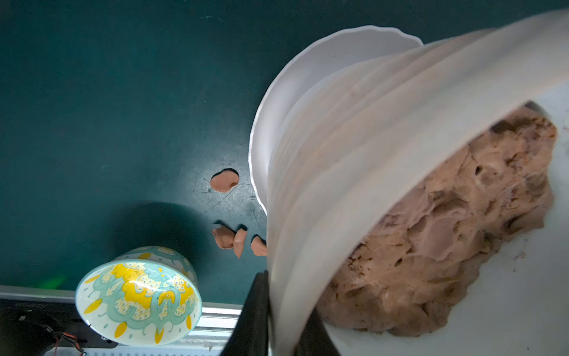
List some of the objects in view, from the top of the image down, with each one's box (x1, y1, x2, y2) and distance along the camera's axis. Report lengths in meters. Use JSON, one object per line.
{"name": "brown clay lump", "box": [317, 107, 557, 336], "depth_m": 0.137}
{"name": "brown eggshell piece", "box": [210, 169, 239, 193], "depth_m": 0.221}
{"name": "brown eggshell piece", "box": [211, 226, 235, 249], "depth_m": 0.250}
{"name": "brown eggshell piece", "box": [233, 229, 247, 258], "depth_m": 0.253}
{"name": "brown eggshell piece", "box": [251, 236, 267, 257], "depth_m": 0.263}
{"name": "patterned ceramic bowl", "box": [75, 246, 202, 346], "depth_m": 0.270}

